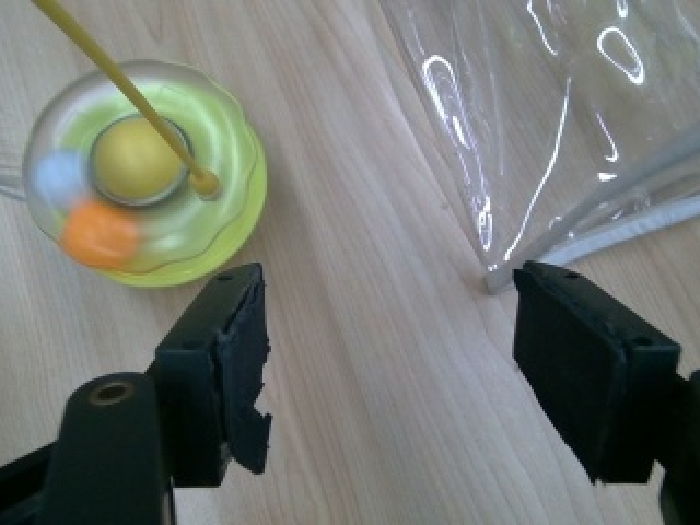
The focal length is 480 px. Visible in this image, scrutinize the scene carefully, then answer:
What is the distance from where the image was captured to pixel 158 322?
0.707 feet

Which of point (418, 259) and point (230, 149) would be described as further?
point (418, 259)

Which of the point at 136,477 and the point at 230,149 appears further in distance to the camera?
the point at 230,149

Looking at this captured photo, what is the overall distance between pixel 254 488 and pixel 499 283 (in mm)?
151

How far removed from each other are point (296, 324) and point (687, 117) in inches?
10.40

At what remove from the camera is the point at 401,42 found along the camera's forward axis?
0.877 feet

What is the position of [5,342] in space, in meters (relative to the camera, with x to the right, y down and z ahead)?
(-0.149, 0.035, 0.205)

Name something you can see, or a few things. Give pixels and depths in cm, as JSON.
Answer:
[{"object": "toy", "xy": [152, 173], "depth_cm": 17.4}]

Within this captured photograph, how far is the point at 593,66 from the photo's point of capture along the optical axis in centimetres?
28.3

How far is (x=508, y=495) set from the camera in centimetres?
22.0

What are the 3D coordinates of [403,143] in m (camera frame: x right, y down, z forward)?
(0.029, -0.063, 0.253)

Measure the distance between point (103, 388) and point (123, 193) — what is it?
0.125 m

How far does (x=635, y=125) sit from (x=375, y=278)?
184 mm

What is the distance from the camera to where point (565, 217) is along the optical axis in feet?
0.840

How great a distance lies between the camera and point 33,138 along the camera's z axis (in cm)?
17.6

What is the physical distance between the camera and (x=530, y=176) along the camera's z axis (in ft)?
0.851

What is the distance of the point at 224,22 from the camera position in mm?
254

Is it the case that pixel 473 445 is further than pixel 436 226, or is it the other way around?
pixel 436 226
